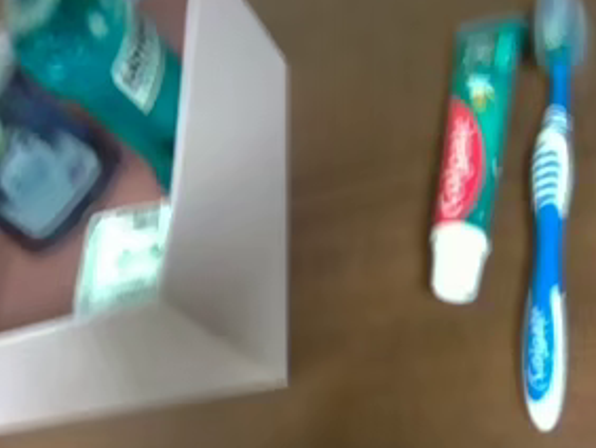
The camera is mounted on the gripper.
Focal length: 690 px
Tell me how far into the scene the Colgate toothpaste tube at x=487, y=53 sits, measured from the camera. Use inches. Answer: 12.3 in
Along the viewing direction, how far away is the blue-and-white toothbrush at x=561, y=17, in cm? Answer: 29.3 cm
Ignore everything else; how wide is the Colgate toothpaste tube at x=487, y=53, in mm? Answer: 23 mm
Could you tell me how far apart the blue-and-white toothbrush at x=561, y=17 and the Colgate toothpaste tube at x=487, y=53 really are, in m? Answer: 0.034 m
